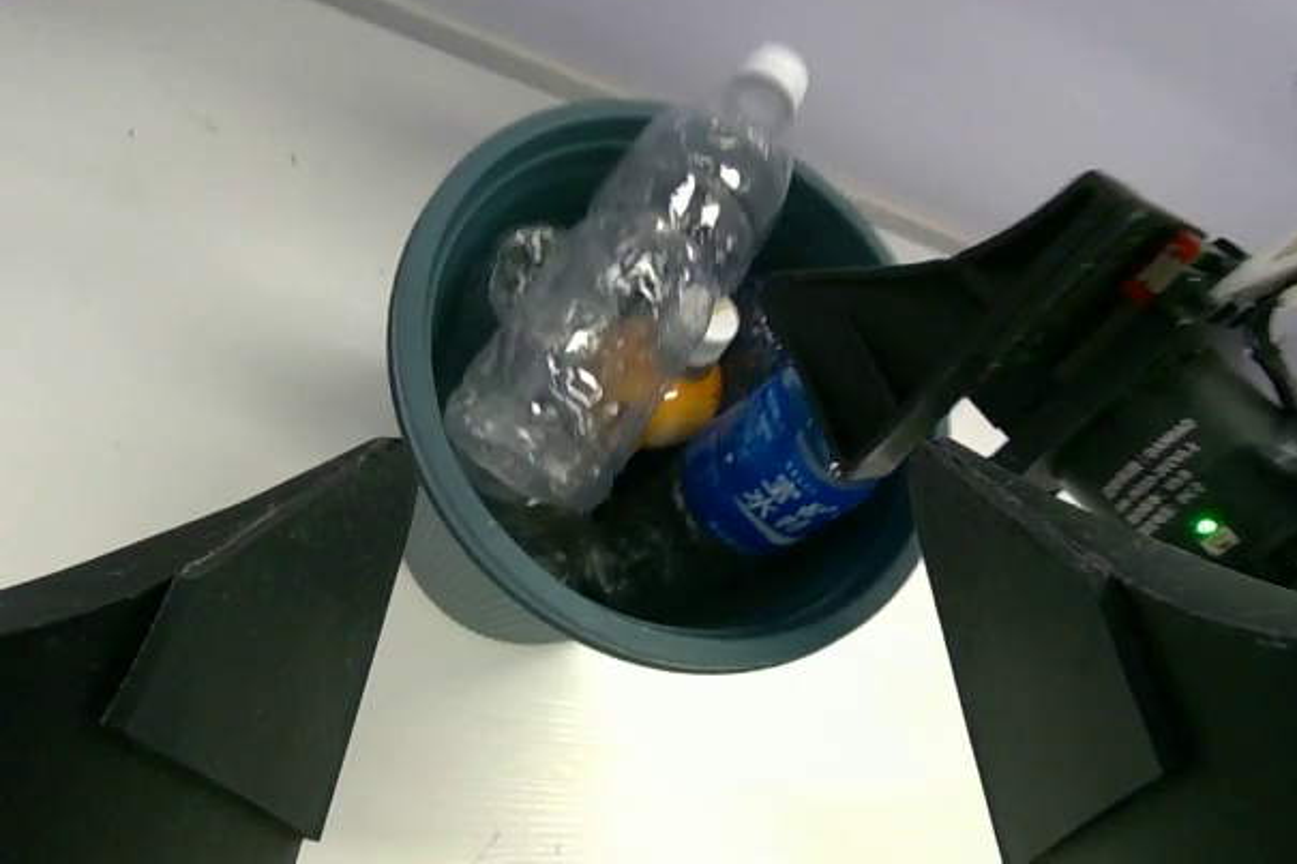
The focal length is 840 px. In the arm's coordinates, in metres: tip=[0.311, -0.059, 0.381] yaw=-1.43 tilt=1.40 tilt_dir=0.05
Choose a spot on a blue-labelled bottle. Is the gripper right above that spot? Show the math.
Blue-labelled bottle: at (770, 470)
Going straight down, the gripper lands at: (491, 596)
Error right in the picture: about 0.108 m
Error up in the picture: about 0.061 m
Picture right, in the arm's axes = (cos(yaw), sin(yaw)) = (cos(-1.43), sin(-1.43)) = (0.140, -0.990)
Picture up, in the arm's axes = (-sin(yaw), cos(yaw)) = (0.990, 0.140)
Move = error right * picture right + error up * picture up = 0.108 * (0.140, -0.990) + 0.061 * (0.990, 0.140) = (0.076, -0.098) m
New position = tip + move = (0.311, -0.059) + (0.076, -0.098) = (0.387, -0.157) m
Distance to move = sqrt(0.076^2 + (-0.098)^2) = 0.124 m
Lined up (within 0.02 m)? 0.124 >= 0.02, so no
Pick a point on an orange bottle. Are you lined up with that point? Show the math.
Orange bottle: at (691, 406)
Going straight down, the gripper lands at: (491, 596)
Error right in the picture: about 0.089 m
Error up in the picture: about 0.101 m
Picture right, in the arm's axes = (cos(yaw), sin(yaw)) = (cos(-1.43), sin(-1.43)) = (0.140, -0.990)
Picture up, in the arm's axes = (-sin(yaw), cos(yaw)) = (0.990, 0.140)
Move = error right * picture right + error up * picture up = 0.089 * (0.140, -0.990) + 0.101 * (0.990, 0.140) = (0.112, -0.074) m
New position = tip + move = (0.311, -0.059) + (0.112, -0.074) = (0.423, -0.133) m
Distance to move = sqrt(0.112^2 + (-0.074)^2) = 0.134 m
Lined up (within 0.02 m)? 0.134 >= 0.02, so no
